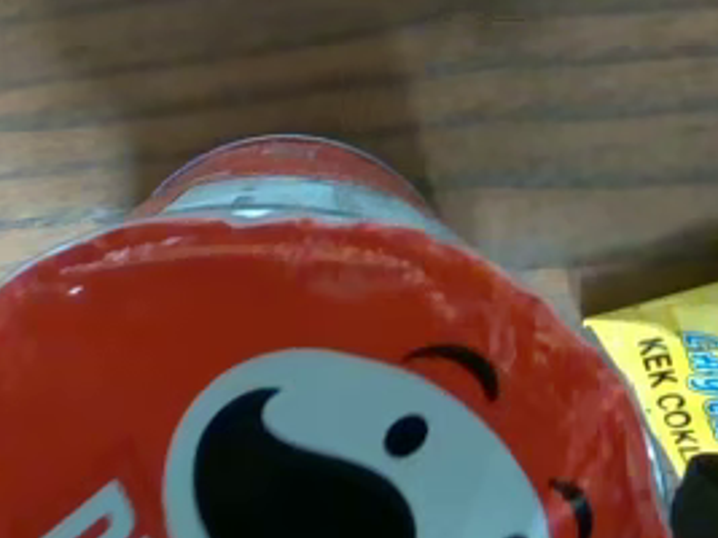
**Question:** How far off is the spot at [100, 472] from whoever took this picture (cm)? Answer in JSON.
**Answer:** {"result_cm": 6.9}

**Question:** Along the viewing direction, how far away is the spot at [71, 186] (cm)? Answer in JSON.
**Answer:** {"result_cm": 16.4}

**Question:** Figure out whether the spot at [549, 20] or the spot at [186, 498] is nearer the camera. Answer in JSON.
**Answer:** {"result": "spot at [186, 498]"}

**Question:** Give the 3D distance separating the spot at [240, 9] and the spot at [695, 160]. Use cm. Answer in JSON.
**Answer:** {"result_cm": 9.0}

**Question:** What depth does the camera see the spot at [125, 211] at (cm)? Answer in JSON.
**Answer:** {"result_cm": 16.6}

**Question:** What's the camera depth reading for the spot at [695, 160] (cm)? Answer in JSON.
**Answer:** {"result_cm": 17.1}

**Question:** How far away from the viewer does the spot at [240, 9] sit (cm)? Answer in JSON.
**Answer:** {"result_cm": 16.0}

